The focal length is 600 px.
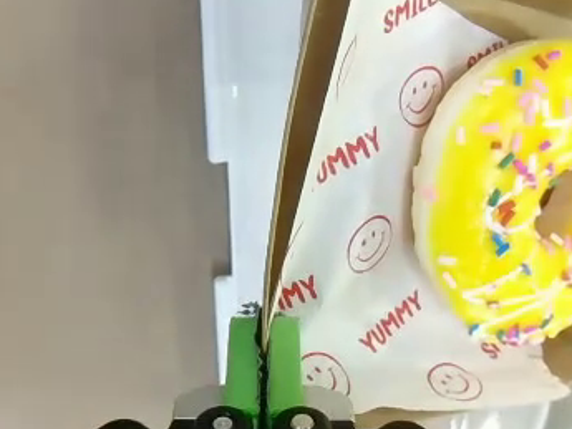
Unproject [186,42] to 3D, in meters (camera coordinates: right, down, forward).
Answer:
(-0.073, -0.130, 0.439)

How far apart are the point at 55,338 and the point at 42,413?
0.09 metres

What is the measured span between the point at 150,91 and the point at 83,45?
0.06 m

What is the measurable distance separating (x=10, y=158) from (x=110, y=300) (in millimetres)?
148

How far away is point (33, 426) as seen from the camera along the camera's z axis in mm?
532

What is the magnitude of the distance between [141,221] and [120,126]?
0.08 meters

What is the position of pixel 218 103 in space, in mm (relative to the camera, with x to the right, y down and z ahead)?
(-49, -82, 440)

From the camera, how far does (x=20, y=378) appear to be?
510 millimetres

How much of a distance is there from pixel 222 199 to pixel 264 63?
11.5 cm

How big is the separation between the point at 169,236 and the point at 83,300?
0.10m

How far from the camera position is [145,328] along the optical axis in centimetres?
51.6

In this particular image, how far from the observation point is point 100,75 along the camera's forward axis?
0.43m

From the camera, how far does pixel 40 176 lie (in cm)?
45.1

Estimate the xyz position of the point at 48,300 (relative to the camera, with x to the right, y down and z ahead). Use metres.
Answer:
(-0.202, 0.075, 0.489)

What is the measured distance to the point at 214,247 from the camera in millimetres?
502

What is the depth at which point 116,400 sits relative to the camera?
0.54 meters

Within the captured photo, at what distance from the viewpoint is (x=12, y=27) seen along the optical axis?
0.41 meters

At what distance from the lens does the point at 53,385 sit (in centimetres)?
51.9
